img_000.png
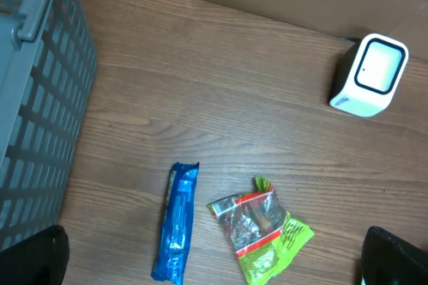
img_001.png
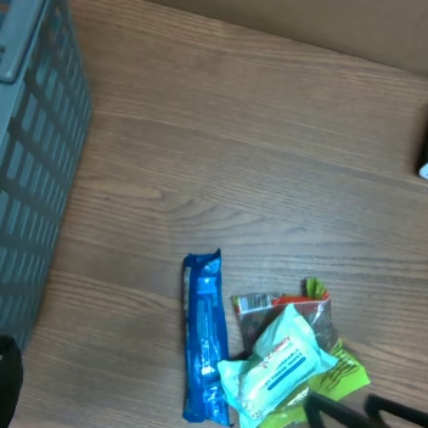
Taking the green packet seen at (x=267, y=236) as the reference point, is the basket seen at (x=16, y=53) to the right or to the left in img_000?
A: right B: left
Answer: B
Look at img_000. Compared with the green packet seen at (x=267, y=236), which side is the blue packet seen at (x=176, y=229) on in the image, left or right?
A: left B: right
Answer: A
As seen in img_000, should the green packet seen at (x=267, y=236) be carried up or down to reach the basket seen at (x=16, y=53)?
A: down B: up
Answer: B
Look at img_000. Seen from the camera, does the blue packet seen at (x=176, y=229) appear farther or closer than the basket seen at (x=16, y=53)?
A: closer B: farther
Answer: B
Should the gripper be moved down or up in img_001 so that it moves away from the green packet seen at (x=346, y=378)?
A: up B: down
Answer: A
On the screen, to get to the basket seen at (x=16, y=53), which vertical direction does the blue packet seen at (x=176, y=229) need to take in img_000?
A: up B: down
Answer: A
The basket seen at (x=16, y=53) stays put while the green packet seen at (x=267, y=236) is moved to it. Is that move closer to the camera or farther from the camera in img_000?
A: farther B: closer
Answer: B
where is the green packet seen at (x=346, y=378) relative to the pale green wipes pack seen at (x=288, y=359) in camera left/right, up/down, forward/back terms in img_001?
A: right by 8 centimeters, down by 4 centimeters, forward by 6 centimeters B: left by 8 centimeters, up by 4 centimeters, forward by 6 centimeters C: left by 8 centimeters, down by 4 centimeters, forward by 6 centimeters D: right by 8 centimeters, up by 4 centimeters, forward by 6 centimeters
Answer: A
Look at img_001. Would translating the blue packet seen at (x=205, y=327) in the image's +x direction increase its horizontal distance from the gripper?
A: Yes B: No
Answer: B
